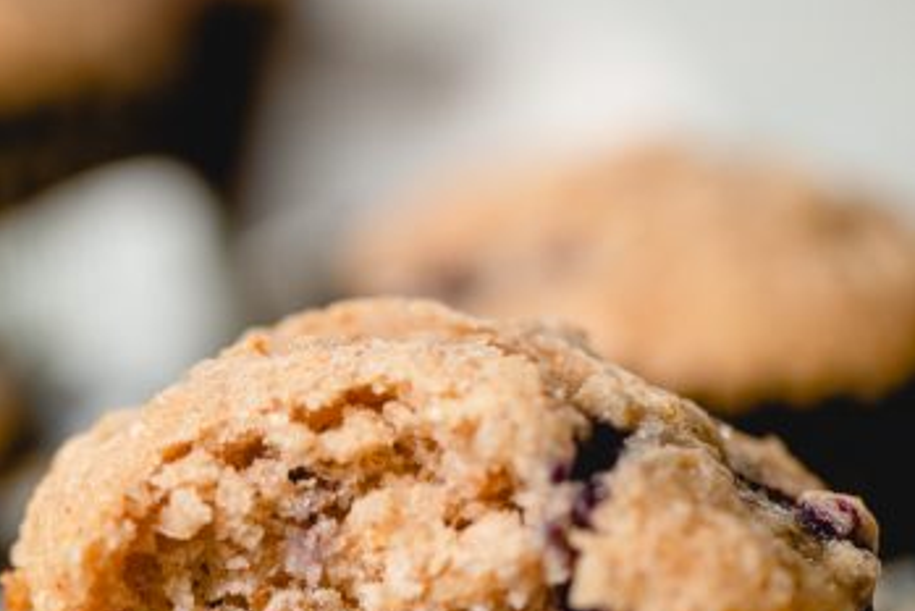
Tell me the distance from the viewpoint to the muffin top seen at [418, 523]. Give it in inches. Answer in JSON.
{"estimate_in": 9.8}
